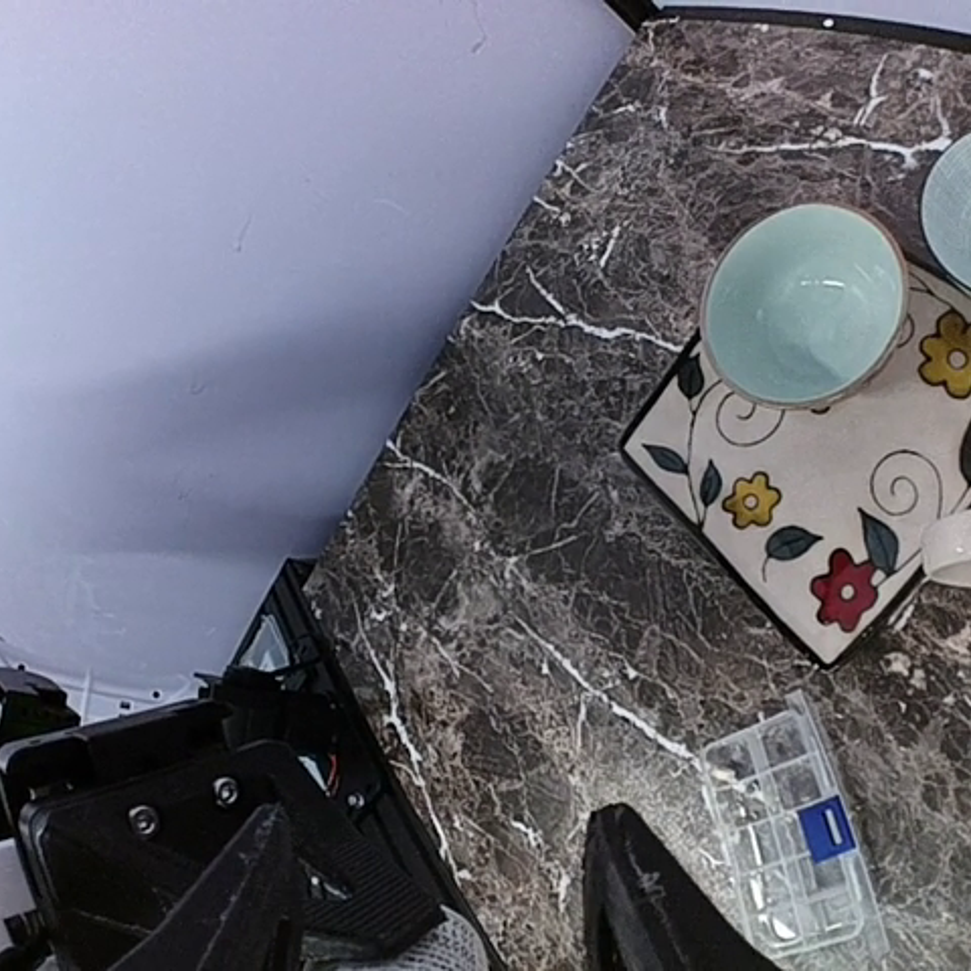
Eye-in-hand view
For someone behind the camera facing the same way, is the teal bowl located at (806, 298) on their right-hand side?
yes

If the floral square tile located at (814, 504) were nudged toward the picture's centre line, which way would it travel, right or left?
left

